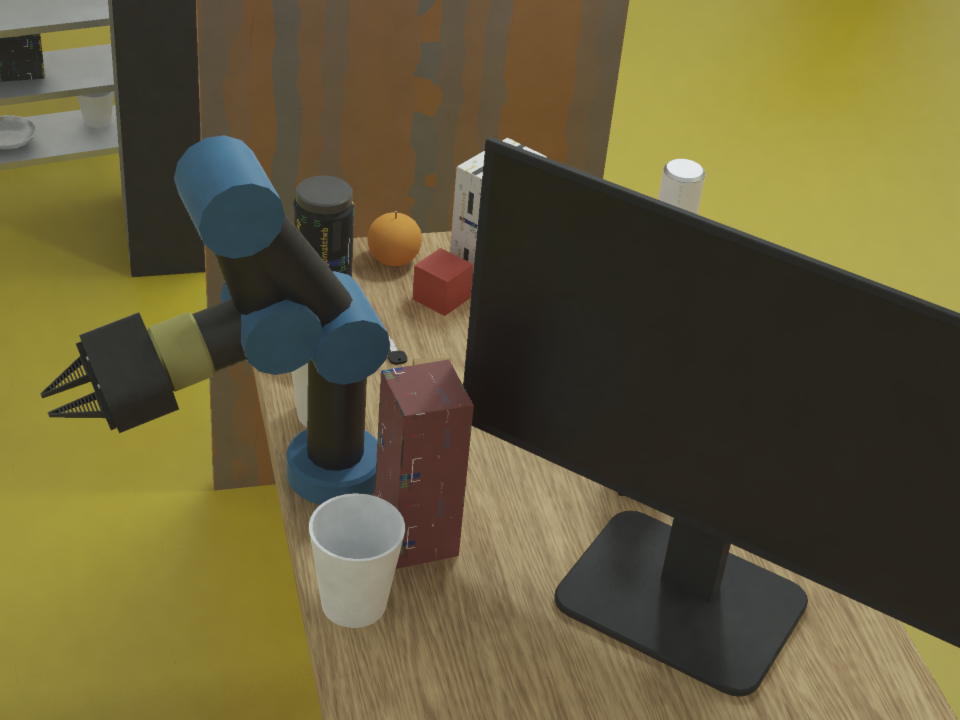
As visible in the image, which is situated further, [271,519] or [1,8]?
[1,8]

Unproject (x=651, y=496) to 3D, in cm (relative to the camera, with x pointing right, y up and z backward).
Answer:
(16.6, -13.2, -154.0)

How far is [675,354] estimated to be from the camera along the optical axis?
1.434 meters

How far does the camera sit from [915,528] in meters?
1.392

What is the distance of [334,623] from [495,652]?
158 millimetres

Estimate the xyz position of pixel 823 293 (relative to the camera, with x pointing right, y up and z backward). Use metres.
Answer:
(0.284, 0.055, -1.318)

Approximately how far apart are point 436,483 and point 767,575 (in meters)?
0.358

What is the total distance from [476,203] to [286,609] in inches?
33.46

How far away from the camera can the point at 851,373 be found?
134.4cm

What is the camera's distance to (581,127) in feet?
7.806

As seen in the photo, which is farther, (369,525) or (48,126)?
(48,126)

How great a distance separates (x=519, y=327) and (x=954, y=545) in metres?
0.442

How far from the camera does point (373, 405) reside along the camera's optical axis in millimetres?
1801

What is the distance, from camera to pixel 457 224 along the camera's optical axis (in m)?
1.953

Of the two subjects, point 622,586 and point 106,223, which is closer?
point 622,586

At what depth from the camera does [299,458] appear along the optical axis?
167.0 cm

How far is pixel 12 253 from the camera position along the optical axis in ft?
10.310

